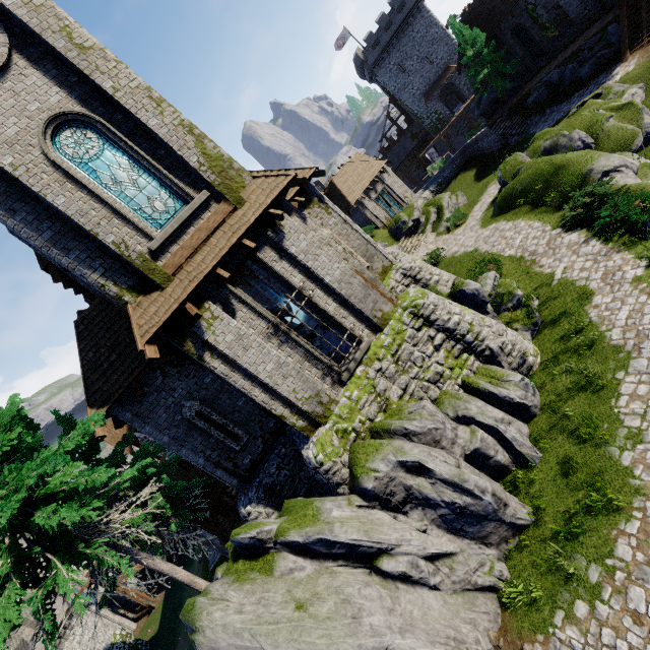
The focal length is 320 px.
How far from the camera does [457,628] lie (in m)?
7.79

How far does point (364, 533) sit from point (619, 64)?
112ft

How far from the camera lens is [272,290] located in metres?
29.0

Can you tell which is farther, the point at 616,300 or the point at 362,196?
the point at 362,196

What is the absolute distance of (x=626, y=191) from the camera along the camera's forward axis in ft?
43.9

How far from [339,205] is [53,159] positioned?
28.4 metres

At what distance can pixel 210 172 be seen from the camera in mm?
9992

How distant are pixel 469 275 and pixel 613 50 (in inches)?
896

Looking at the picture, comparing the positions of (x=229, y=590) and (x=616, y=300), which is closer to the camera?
(x=229, y=590)

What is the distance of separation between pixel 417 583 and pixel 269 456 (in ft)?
21.1

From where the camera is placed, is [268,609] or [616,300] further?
[616,300]

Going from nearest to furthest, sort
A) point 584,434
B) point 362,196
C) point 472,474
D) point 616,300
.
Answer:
1. point 472,474
2. point 584,434
3. point 616,300
4. point 362,196

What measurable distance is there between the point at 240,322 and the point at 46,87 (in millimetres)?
8288

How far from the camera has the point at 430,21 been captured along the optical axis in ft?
151

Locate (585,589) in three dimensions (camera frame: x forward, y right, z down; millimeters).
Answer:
(7141, 5724, 5813)

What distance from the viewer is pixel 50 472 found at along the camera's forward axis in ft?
21.4

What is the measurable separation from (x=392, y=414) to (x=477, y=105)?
131 ft

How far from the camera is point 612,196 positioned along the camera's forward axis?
1342cm

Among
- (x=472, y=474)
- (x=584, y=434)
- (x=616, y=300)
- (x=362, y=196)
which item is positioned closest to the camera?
(x=472, y=474)

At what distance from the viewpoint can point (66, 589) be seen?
243 inches

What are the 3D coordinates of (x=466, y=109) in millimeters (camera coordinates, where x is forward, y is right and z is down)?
(49844, 21729, -33099)

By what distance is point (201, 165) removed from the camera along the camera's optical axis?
988 centimetres

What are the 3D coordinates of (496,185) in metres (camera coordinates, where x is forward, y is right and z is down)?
(26.14, 13.76, -11.23)
